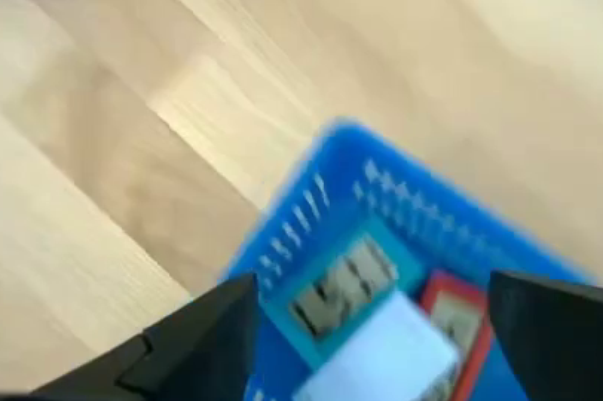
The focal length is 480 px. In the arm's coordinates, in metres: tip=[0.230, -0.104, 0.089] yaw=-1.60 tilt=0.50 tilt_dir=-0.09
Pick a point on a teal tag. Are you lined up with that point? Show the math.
Teal tag: at (339, 296)
Where the gripper would land: (351, 288)
Gap right in the image ≈ -0.006 m
Gap up in the image ≈ -0.004 m
Image right, in the arm's axes = (cos(yaw), sin(yaw)) = (cos(-1.60), sin(-1.60)) = (-0.029, -1.000)
Image up, in the arm's axes = (-sin(yaw), cos(yaw)) = (1.000, -0.029)
Move = gap right · image right + gap up · image up = -0.006 · (-0.029, -1.000) + (-0.004) · (1.000, -0.029) = (-0.004, 0.006) m
New position = tip + move = (0.230, -0.104) + (-0.004, 0.006) = (0.226, -0.098) m
Length of the move = √((-0.004)² + 0.006²) = 0.007 m
Lined up (within 0.02 m)? 0.007 < 0.02, so yes
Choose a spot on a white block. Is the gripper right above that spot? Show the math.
White block: at (373, 370)
Where the gripper would land: (351, 288)
Gap right in the image ≈ 0.007 m
Gap up in the image ≈ -0.032 m
Image right, in the arm's axes = (cos(yaw), sin(yaw)) = (cos(-1.60), sin(-1.60)) = (-0.029, -1.000)
Image up, in the arm's axes = (-sin(yaw), cos(yaw)) = (1.000, -0.029)
Move = gap right · image right + gap up · image up = 0.007 · (-0.029, -1.000) + (-0.032) · (1.000, -0.029) = (-0.032, -0.006) m
New position = tip + move = (0.230, -0.104) + (-0.032, -0.006) = (0.198, -0.110) m
Length of the move = √((-0.032)² + (-0.006)²) = 0.033 m
Lined up (within 0.02 m)? 0.033 ≥ 0.02, so no
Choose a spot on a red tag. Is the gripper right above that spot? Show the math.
Red tag: at (464, 389)
Where the gripper would land: (351, 288)
Gap right in the image ≈ 0.047 m
Gap up in the image ≈ -0.043 m
Image right, in the arm's axes = (cos(yaw), sin(yaw)) = (cos(-1.60), sin(-1.60)) = (-0.029, -1.000)
Image up, in the arm's axes = (-sin(yaw), cos(yaw)) = (1.000, -0.029)
Move = gap right · image right + gap up · image up = 0.047 · (-0.029, -1.000) + (-0.043) · (1.000, -0.029) = (-0.044, -0.046) m
New position = tip + move = (0.230, -0.104) + (-0.044, -0.046) = (0.186, -0.150) m
Length of the move = √((-0.044)² + (-0.046)²) = 0.064 m
Lined up (within 0.02 m)? 0.064 ≥ 0.02, so no
